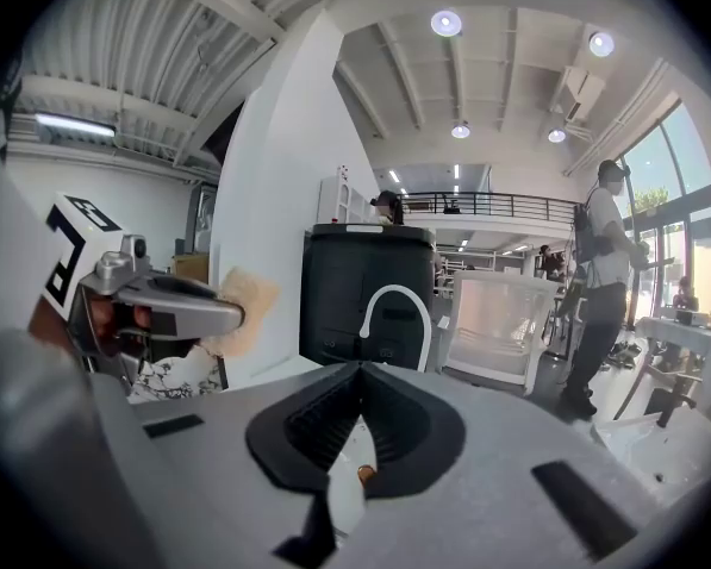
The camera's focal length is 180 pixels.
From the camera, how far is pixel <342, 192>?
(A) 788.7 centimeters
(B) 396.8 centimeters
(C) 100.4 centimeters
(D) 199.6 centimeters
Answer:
D
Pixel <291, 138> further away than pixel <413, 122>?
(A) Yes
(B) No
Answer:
B
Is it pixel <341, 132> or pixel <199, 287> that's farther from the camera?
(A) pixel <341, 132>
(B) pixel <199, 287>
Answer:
A
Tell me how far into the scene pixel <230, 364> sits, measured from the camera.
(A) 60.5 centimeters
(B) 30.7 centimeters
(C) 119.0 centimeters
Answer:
A
